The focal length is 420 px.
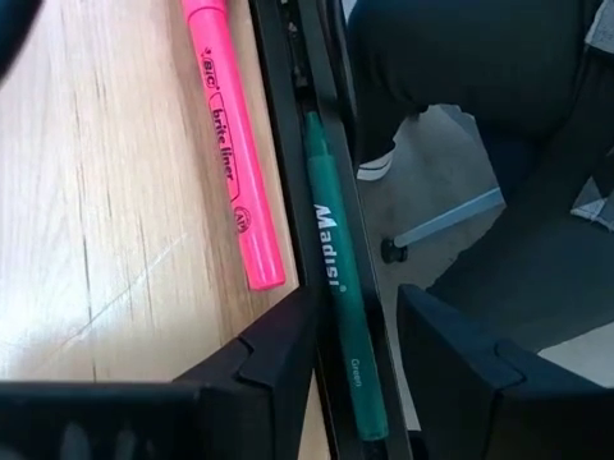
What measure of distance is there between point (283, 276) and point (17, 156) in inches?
2.70

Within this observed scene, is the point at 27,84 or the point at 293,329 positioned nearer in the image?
the point at 293,329

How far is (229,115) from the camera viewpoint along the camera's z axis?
0.312 ft

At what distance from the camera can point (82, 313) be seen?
0.315 feet

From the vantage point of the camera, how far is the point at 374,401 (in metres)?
0.097

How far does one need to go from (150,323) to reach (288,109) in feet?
0.207

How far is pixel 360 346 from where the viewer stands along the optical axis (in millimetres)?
99

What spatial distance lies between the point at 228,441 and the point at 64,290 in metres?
0.073

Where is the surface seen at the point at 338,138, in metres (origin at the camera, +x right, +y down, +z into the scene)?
(0.008, -0.024, 0.109)

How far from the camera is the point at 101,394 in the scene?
3.5 cm

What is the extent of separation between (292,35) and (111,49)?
4.6 centimetres

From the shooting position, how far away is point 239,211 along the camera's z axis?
93mm

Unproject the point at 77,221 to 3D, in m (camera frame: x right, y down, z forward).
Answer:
(-0.054, -0.002, 0.098)

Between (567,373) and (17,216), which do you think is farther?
(17,216)

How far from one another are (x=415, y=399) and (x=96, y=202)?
3.39 inches

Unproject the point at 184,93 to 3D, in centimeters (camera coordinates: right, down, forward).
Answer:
(-3.1, -3.4, 10.5)

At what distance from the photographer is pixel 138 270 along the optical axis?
99 mm

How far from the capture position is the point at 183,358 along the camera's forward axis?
0.321ft

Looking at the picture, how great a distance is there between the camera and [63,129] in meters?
0.100

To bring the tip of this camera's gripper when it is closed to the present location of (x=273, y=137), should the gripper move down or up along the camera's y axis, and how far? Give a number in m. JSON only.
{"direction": "up", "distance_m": 0.044}

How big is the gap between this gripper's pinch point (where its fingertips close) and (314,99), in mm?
56

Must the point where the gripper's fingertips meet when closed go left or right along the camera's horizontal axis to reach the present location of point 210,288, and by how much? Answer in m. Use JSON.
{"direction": "left", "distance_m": 0.037}

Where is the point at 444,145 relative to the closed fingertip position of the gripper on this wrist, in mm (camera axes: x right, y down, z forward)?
(259, -189, 705)

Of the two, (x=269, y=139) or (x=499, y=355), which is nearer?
(x=499, y=355)

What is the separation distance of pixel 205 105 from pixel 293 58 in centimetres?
2.7
